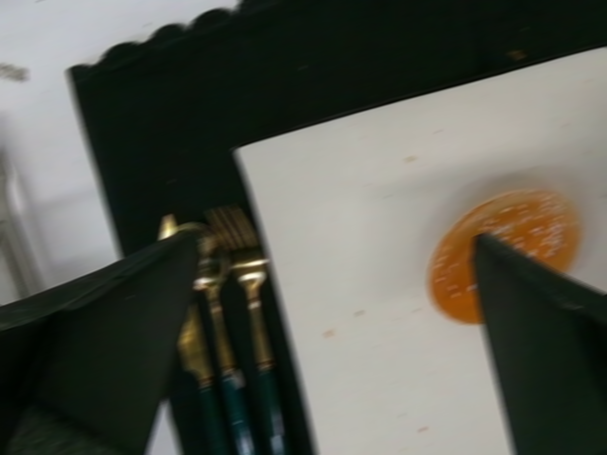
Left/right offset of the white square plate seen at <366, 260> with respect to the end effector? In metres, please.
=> right 0.014 m
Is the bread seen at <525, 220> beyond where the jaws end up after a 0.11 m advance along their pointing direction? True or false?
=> false
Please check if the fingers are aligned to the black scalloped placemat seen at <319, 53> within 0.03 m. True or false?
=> false
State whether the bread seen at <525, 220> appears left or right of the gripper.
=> right
